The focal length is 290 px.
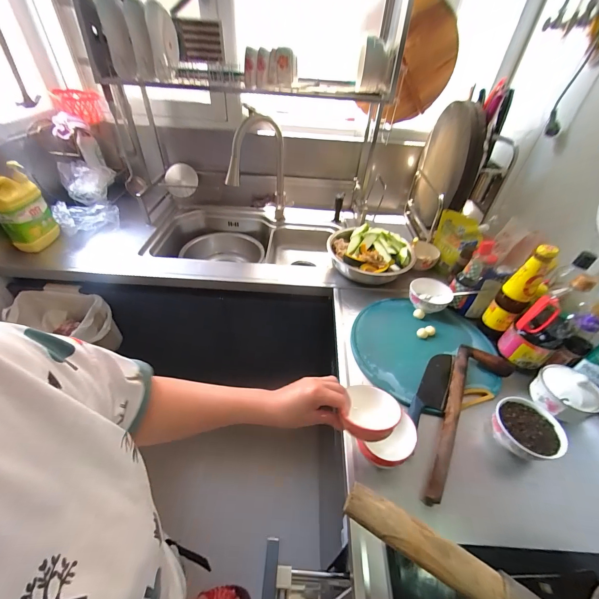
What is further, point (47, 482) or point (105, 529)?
point (105, 529)

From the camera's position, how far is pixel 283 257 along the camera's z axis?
1.305m

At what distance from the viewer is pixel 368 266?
2.872ft

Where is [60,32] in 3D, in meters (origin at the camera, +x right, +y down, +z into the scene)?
(-0.784, -0.876, 0.946)

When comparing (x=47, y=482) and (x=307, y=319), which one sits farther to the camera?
(x=307, y=319)

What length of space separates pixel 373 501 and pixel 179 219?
121.0 centimetres

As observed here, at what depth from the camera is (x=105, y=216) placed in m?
1.049

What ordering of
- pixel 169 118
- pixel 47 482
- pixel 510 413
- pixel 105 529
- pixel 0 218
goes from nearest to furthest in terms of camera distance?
pixel 47 482 → pixel 105 529 → pixel 510 413 → pixel 0 218 → pixel 169 118

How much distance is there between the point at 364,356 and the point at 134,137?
3.589 feet

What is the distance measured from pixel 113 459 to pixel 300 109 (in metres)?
1.195

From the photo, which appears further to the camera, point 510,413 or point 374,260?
point 374,260

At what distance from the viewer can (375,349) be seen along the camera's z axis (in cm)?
73.5

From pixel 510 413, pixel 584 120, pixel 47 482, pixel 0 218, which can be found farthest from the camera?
pixel 0 218

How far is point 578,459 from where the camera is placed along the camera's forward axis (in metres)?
0.580

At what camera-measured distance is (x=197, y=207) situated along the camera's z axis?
1311 mm

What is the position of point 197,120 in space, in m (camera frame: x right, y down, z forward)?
(-0.390, -0.686, 1.103)

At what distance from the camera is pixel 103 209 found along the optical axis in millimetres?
1050

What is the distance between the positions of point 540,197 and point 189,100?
1.196m

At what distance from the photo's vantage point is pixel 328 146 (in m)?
1.168

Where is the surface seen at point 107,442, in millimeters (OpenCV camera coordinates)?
(-168, 125, 251)

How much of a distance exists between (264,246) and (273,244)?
44 mm

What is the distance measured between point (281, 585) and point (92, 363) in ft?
1.683

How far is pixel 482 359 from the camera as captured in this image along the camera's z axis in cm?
66.5
